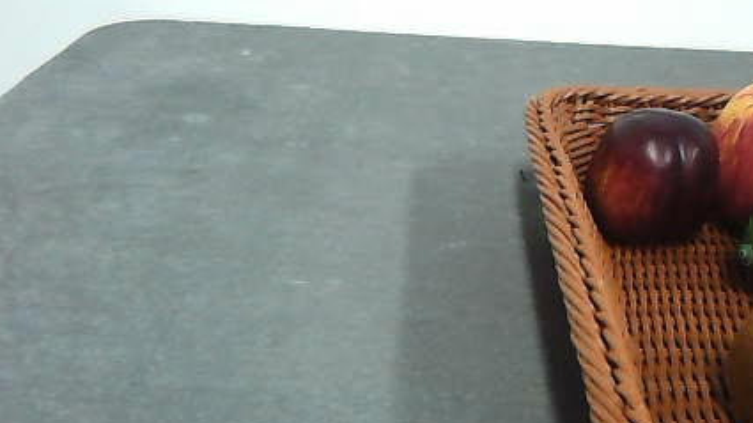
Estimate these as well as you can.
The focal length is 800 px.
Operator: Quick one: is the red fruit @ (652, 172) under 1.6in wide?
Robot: Nope.
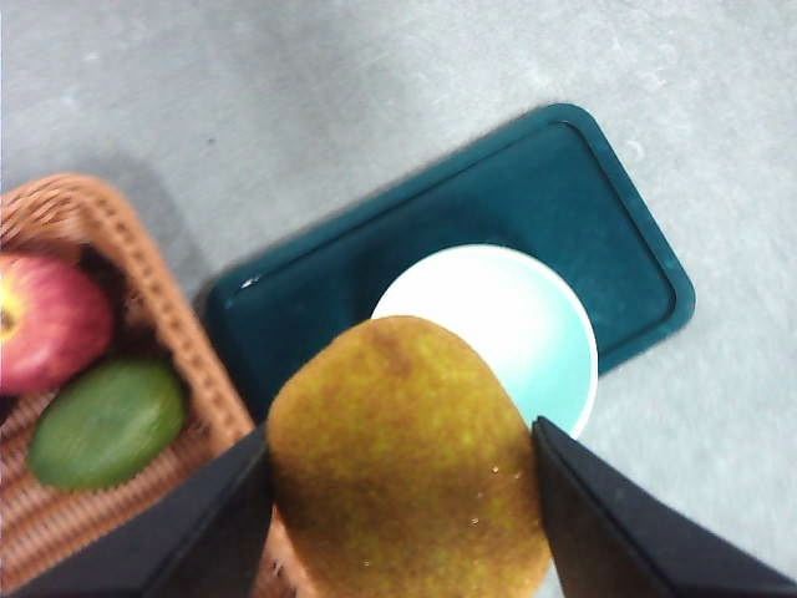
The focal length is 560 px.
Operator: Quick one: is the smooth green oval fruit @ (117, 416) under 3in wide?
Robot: Yep.
